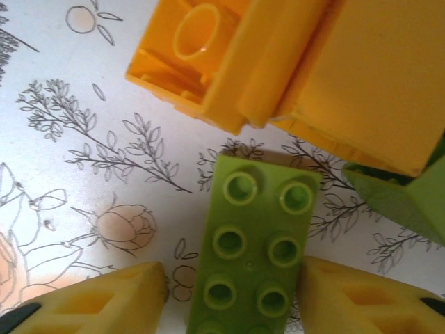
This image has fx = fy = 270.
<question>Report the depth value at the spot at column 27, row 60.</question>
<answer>I'd estimate 8.1 cm.</answer>
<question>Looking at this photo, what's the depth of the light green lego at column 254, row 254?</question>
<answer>Depth: 8.0 cm.</answer>
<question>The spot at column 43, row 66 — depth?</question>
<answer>It's about 8.1 cm away.</answer>
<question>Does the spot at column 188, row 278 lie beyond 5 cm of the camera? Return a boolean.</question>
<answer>True</answer>
